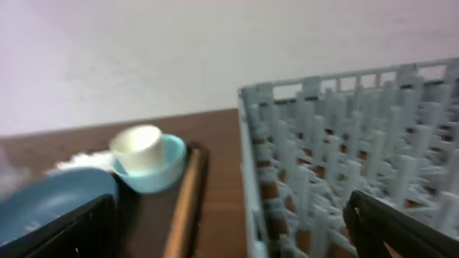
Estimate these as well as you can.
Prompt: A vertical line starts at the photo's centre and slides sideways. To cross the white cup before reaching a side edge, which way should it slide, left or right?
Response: left

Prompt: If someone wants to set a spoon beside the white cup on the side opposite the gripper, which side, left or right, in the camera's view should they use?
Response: left

